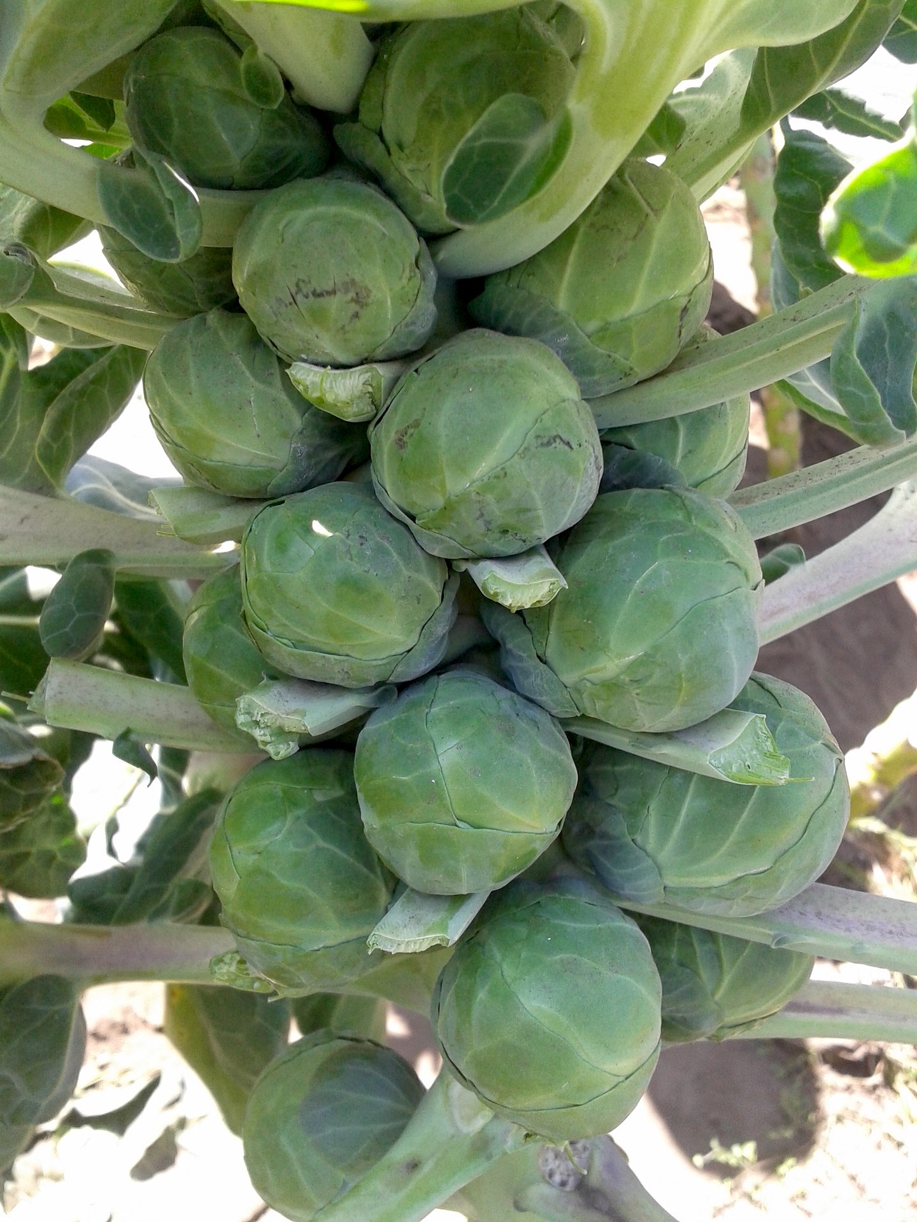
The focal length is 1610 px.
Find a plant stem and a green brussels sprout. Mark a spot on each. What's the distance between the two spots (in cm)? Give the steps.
Plant stem: pixel (739, 359), depth ≈ 26.2 cm
Green brussels sprout: pixel (716, 818), depth ≈ 27.2 cm
Difference in the image plane ≈ 7.6 cm
Depth difference = 27.2 − 26.2 = 1.0 cm
Straight-line distance = √(difference in the image plane² + depth difference²) = √(7.6² + 1.0²) = 7.7 cm
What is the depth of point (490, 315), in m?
0.26
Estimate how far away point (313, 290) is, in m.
0.24
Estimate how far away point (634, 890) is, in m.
0.28
